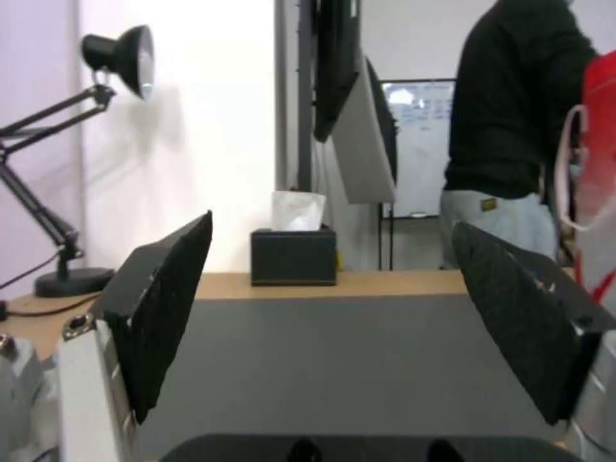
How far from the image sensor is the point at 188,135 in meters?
0.853

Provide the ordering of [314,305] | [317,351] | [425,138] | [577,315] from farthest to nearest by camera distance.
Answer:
[425,138]
[314,305]
[317,351]
[577,315]

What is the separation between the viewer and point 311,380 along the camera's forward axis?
32.7cm

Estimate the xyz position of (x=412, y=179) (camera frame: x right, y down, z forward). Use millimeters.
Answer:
(941, -377, 2788)

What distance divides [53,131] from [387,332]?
0.753 metres

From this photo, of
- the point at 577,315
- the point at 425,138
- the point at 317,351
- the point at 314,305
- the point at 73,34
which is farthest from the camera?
the point at 425,138

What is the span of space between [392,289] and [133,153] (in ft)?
2.393

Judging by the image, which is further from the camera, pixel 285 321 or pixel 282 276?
pixel 282 276

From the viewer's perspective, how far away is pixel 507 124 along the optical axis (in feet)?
3.548

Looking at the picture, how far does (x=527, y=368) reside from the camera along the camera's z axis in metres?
0.092

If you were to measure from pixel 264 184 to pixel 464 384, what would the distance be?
64.8cm

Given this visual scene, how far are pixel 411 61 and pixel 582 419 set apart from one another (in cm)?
315.9

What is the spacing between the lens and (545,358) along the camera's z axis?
3.37 inches

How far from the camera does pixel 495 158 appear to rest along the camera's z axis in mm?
1102

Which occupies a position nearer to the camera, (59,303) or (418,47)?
(59,303)

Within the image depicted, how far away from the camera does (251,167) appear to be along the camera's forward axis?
85.5 centimetres

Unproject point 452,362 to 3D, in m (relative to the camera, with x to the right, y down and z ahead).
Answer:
(0.165, 0.107, 0.352)

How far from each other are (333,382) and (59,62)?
3.147 ft

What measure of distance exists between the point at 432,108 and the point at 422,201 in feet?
2.012

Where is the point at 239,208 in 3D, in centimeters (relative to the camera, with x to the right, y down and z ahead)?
(-18.5, -5.6, 86.0)

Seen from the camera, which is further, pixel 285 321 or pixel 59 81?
pixel 59 81

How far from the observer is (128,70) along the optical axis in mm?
682

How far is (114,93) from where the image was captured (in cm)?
70.5
